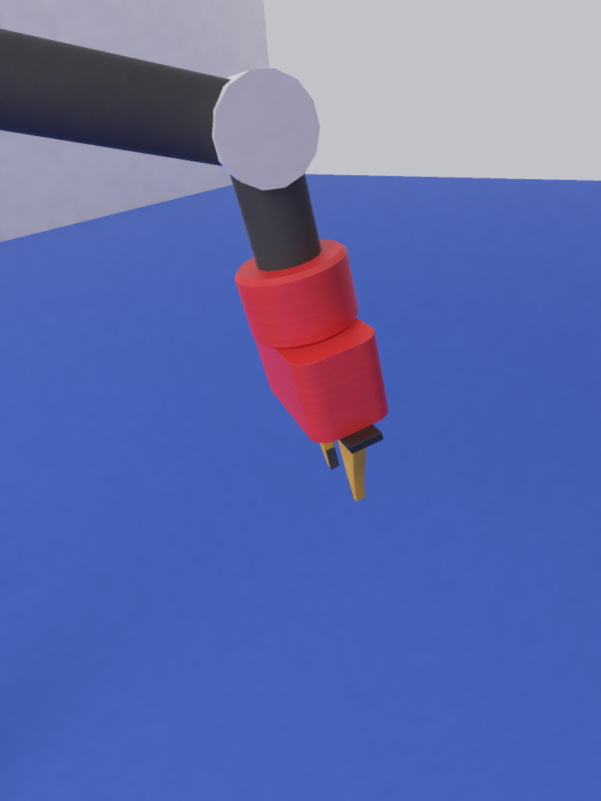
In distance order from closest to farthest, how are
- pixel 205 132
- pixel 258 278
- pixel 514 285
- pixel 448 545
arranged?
1. pixel 205 132
2. pixel 258 278
3. pixel 448 545
4. pixel 514 285

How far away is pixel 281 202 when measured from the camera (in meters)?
0.267

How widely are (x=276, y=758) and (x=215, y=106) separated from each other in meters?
0.606

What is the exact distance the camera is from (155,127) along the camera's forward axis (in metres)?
0.236

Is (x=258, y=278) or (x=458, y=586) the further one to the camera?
(x=458, y=586)

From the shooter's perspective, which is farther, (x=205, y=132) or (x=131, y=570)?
(x=131, y=570)

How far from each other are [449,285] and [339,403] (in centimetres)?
159.9

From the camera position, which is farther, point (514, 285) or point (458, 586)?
point (514, 285)

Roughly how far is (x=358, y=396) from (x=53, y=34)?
11.784 feet

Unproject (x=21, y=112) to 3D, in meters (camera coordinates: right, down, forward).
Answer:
(-0.122, -0.126, 0.221)

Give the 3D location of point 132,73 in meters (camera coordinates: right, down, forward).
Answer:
(-0.076, -0.148, 0.227)

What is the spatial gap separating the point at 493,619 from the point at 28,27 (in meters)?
3.576

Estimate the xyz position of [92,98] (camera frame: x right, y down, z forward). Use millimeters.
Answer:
(-92, -134, 223)

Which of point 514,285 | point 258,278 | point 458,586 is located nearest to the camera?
point 258,278

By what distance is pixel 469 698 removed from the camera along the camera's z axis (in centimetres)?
58.0

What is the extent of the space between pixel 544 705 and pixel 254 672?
337 millimetres

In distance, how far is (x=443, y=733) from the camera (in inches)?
21.69

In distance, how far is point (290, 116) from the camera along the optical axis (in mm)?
242

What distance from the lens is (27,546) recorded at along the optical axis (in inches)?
32.83

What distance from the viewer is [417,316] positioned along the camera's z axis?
1.550 meters

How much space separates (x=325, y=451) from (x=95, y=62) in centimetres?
28.6

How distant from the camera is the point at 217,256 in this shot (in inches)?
90.70

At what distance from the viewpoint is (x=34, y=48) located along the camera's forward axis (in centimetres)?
21.4
